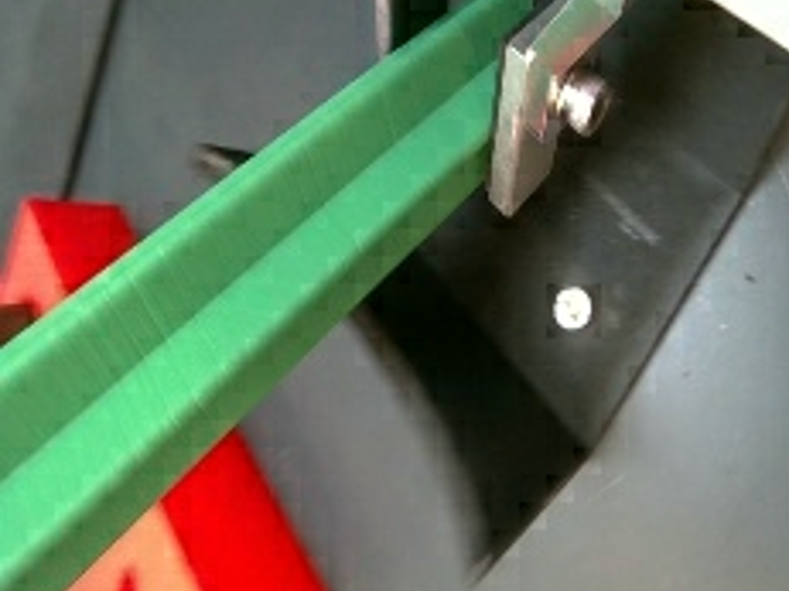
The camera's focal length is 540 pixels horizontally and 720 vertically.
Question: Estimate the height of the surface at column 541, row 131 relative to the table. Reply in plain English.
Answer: It's 5.4cm up.

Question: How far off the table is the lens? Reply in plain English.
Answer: It's 17.2cm up.

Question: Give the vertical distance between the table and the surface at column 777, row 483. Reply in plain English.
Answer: Its height is 0.0cm.

